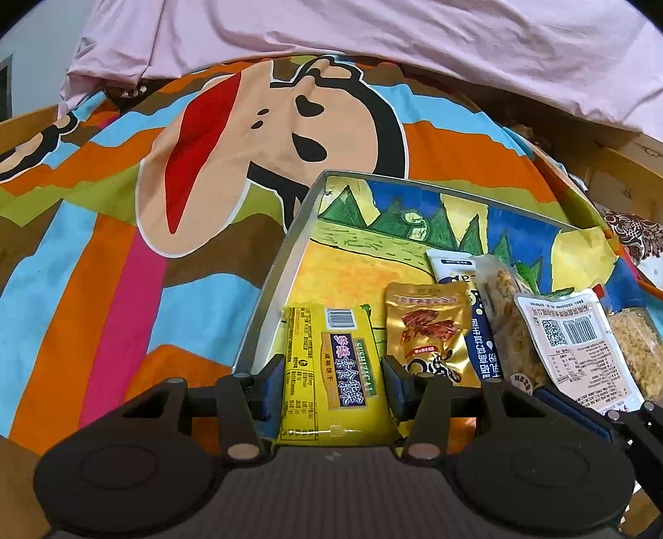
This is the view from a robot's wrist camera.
- I'm wondering how far the surface at (x=439, y=392) is from the surface at (x=292, y=235). Answer in centimeters. Digits only.
= 16.7
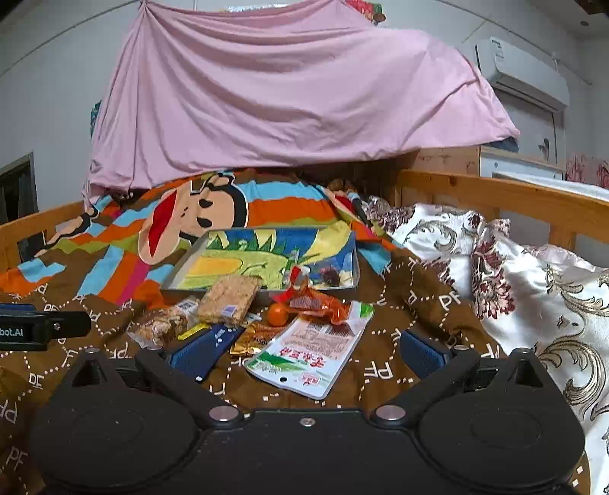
- I'm wondering how far the surface at (x=430, y=88) is from the surface at (x=337, y=461). Answer in centimeters. Digits only.
= 95.0
